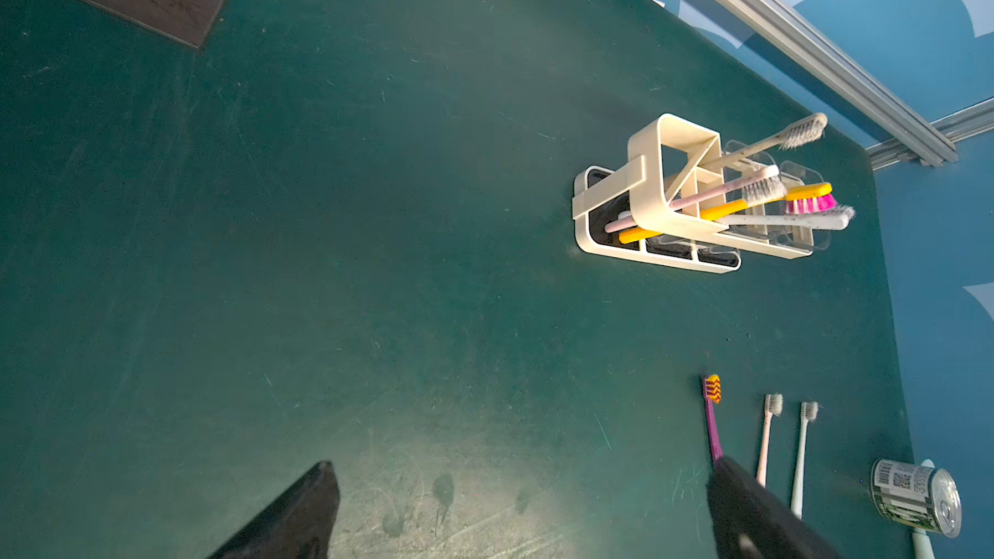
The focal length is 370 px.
Q: What is the separation between the fingertips and the yellow toothbrush at pixel (730, 208), in centimeters?
A: 23.7 centimetres
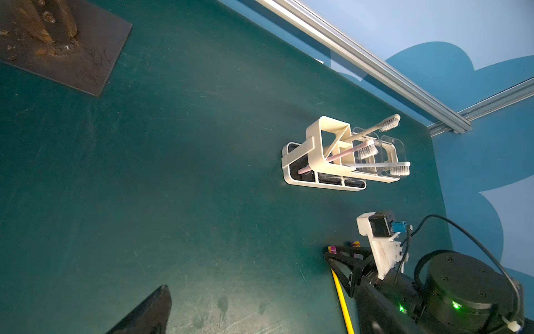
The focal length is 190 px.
Q: What is the separation between the fingertips and the plate at pixel (66, 43), in centimeters?
A: 39.3 centimetres
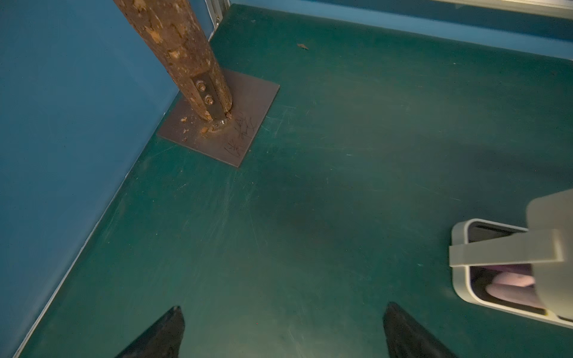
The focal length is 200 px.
Q: What is the separation between the fingertips and the tree trunk at pixel (186, 46), in centimeters?
A: 22.8 centimetres
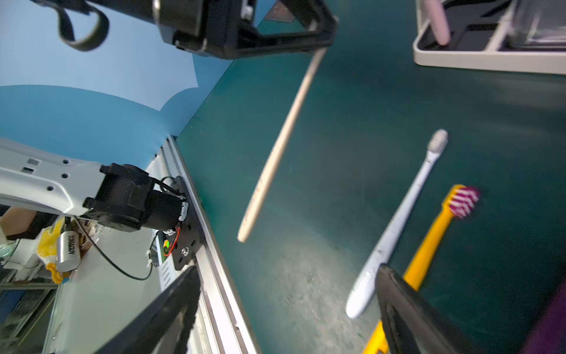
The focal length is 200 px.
Q: What is the separation between the fingertips and the toothbrush holder at pixel (459, 61), in centimeters?
A: 27.2 centimetres
